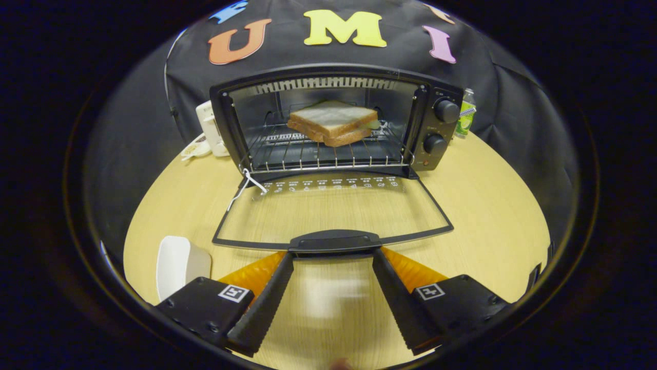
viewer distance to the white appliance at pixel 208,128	240 millimetres.
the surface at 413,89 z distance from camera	153 millimetres.
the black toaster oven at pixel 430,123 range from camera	176 millimetres.
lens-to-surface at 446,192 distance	231 millimetres.
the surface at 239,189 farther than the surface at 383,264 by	123 millimetres.
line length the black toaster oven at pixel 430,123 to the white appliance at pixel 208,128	392 millimetres.
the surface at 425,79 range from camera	129 millimetres.
